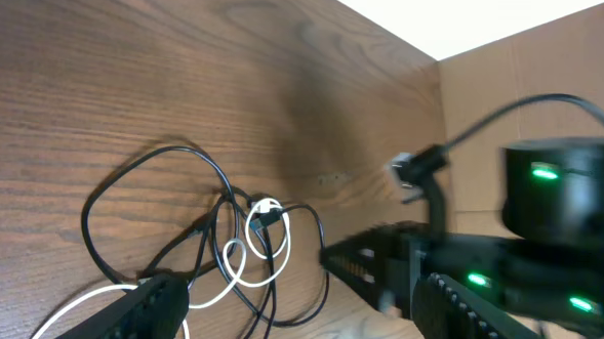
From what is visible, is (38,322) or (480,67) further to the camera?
(480,67)

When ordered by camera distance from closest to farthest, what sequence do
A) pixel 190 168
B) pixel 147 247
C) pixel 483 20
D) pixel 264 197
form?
pixel 147 247 → pixel 190 168 → pixel 264 197 → pixel 483 20

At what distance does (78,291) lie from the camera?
25.5 cm

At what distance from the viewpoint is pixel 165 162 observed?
319mm

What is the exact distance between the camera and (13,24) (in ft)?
0.81

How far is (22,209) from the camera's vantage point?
23.7 cm

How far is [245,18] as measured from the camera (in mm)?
416

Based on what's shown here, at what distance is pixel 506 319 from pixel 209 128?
0.33 metres

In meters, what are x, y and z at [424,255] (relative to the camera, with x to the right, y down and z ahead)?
(0.091, 0.064, 0.245)

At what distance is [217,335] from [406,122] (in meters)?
0.56

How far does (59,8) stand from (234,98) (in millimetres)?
173

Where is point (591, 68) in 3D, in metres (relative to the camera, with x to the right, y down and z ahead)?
(0.597, -0.210, 0.681)

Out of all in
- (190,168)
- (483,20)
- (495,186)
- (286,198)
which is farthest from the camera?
(495,186)

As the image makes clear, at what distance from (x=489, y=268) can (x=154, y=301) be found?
0.23 m

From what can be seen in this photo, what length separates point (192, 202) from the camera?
334 millimetres

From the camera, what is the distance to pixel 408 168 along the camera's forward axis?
27.1cm

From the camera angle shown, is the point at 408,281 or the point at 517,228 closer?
the point at 517,228

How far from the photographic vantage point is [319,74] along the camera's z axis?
0.51 m

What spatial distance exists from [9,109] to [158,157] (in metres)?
0.11

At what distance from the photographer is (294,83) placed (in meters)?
0.47

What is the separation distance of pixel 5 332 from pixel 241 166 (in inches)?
9.32

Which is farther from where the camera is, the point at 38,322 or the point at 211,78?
the point at 211,78

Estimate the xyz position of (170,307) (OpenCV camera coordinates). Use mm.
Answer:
(-37, 39, 92)
